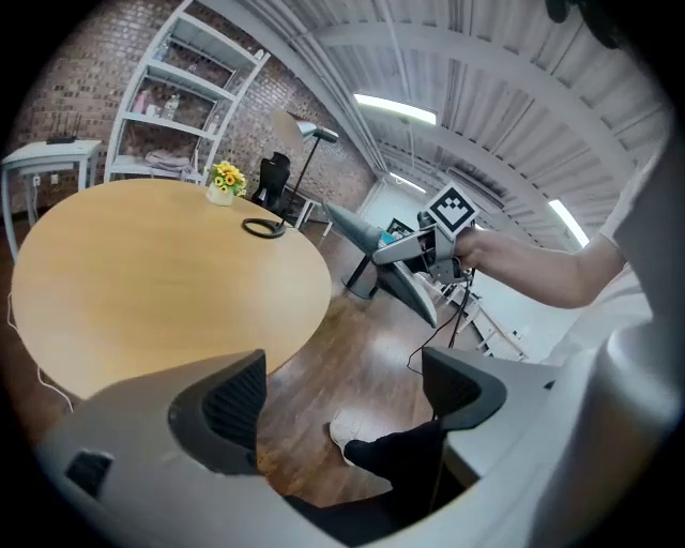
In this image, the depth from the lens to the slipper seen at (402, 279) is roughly 0.26 m.
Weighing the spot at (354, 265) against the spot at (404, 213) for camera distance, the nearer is the spot at (354, 265).
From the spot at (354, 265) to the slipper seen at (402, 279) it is 3.04 m.
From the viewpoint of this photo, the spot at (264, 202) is 2.08 m away.
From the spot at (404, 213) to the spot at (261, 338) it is 5.74 m.
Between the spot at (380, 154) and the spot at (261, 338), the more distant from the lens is the spot at (380, 154).
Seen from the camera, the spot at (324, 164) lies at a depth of 3.43 m.
